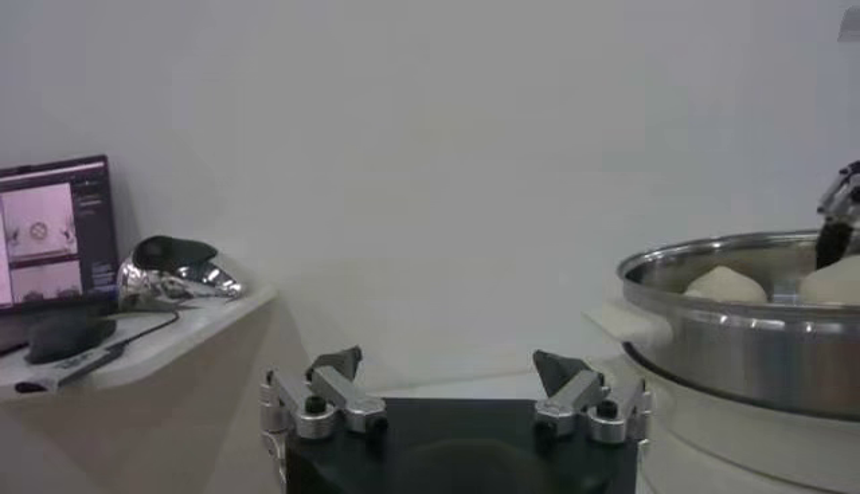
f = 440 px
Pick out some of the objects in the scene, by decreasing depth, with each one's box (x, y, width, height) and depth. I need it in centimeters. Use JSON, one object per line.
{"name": "black laptop", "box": [0, 156, 118, 197], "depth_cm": 73.1}
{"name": "black computer mouse", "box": [26, 314, 90, 50], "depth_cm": 48.1}
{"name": "white steamed bun", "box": [685, 266, 84, 37], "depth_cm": 45.8}
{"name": "stainless steel steamer pot", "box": [618, 231, 242, 191], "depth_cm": 28.4}

